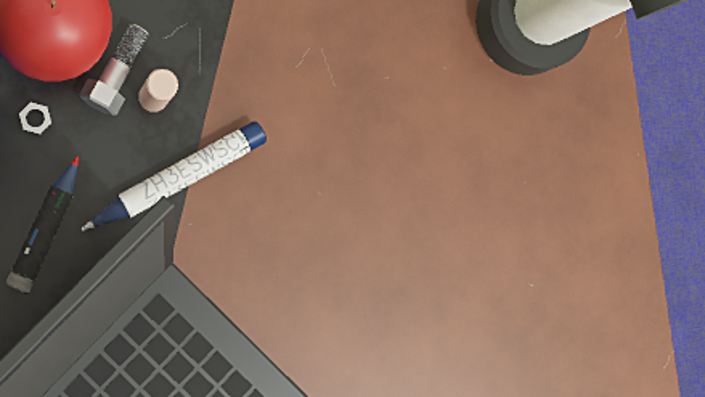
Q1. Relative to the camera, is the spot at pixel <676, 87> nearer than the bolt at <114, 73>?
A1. No.

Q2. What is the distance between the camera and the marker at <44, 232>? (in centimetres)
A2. I'd estimate 72.6 cm.

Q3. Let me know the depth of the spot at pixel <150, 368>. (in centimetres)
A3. 74.3 cm, roughly.

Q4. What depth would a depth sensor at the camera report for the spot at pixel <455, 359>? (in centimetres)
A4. The spot at pixel <455, 359> sits about 82.5 cm away.

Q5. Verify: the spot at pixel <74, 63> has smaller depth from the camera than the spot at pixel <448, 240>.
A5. Yes.

